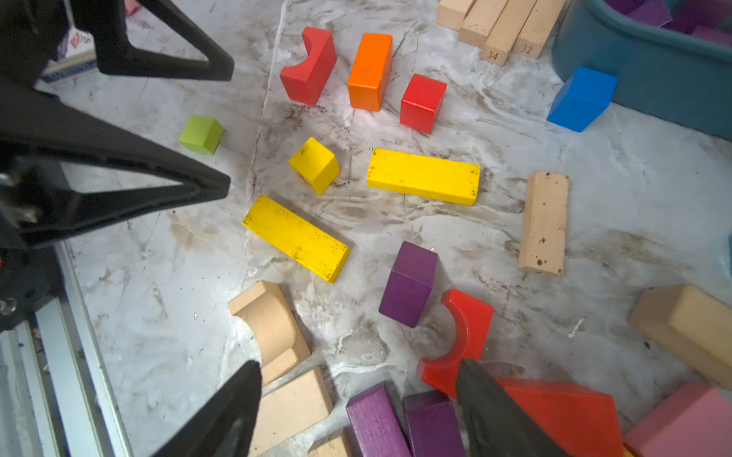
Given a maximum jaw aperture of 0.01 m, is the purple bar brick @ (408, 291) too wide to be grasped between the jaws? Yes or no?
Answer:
Yes
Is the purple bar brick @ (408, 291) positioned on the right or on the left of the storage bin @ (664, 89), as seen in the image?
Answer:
Left
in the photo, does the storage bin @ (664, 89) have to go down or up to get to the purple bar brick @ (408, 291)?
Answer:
Down
